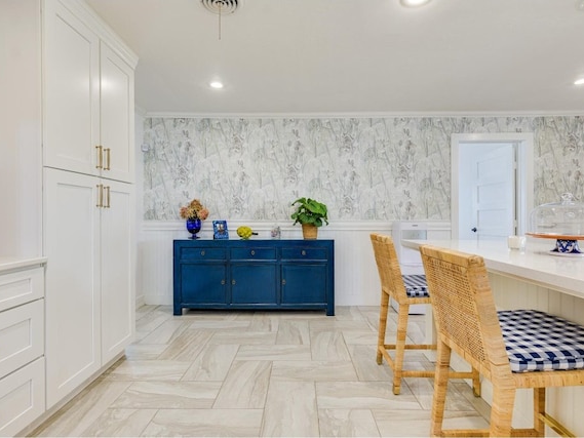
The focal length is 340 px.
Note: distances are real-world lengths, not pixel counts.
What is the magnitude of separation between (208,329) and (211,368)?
33.2 inches

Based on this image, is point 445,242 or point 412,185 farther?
point 412,185

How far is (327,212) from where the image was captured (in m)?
3.96

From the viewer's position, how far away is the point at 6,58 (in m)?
1.56

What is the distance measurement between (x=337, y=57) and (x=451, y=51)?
32.1 inches

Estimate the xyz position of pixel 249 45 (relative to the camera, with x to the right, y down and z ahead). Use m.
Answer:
(-0.29, -1.20, 2.36)

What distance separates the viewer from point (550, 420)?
4.40ft

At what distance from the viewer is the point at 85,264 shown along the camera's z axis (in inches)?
74.1

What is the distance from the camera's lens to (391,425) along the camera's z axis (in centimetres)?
167

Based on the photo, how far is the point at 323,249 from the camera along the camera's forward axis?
3551 mm

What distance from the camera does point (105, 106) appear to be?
2079 millimetres

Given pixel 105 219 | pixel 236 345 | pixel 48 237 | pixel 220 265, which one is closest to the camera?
pixel 48 237

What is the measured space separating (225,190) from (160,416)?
2.62 metres

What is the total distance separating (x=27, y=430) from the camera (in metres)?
1.54

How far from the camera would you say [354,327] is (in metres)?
3.16

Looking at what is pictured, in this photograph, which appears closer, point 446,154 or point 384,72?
point 384,72

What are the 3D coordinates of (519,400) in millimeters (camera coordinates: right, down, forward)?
(1066, 850, 1614)

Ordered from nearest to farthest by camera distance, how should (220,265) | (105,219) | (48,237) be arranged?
(48,237), (105,219), (220,265)

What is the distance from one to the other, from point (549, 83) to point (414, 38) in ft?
5.60

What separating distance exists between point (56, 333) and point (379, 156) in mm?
3460

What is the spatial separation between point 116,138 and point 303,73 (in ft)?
5.06

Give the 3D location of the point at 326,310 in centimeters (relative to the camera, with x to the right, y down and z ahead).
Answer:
(36, 95, 355)

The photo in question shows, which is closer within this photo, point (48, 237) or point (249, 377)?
point (48, 237)
